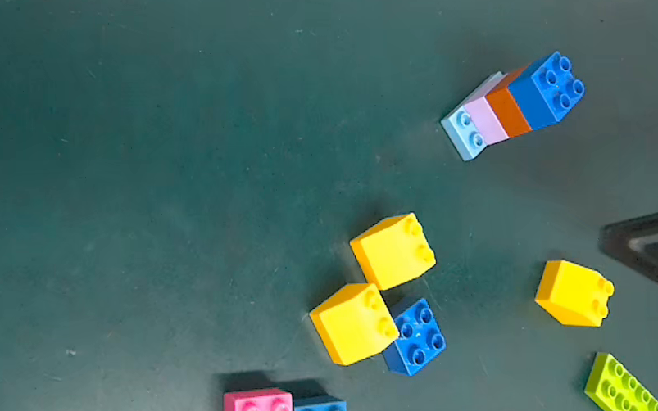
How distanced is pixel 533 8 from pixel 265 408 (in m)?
0.341

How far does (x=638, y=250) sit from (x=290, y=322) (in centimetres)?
19.4

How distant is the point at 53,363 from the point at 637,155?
44.9 cm

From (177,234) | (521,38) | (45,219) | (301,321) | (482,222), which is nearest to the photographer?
(45,219)

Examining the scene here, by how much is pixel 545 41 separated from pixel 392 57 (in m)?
0.146

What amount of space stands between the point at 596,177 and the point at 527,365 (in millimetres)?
152

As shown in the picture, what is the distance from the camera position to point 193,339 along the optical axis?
279mm

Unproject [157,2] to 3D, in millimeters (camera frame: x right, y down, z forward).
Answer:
(-95, -105, 292)

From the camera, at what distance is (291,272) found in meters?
0.310

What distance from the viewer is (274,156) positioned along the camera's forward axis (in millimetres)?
314

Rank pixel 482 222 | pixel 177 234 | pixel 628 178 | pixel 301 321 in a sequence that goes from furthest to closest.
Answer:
pixel 628 178, pixel 482 222, pixel 301 321, pixel 177 234

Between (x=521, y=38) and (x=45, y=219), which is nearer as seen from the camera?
(x=45, y=219)

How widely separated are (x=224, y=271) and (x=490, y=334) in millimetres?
184

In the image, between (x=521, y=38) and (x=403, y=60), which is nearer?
(x=403, y=60)

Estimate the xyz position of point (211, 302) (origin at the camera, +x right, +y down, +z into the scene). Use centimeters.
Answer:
(-6.4, 4.8, 28.6)

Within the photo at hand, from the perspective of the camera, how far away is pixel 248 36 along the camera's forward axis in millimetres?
316

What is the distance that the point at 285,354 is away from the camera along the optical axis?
302 mm

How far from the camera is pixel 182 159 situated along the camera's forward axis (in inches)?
11.33

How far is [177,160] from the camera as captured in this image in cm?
28.6

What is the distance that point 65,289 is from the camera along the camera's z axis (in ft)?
0.827

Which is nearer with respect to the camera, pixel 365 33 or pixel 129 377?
pixel 129 377

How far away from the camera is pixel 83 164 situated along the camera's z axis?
0.263m

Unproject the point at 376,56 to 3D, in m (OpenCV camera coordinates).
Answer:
(0.028, -0.091, 0.358)
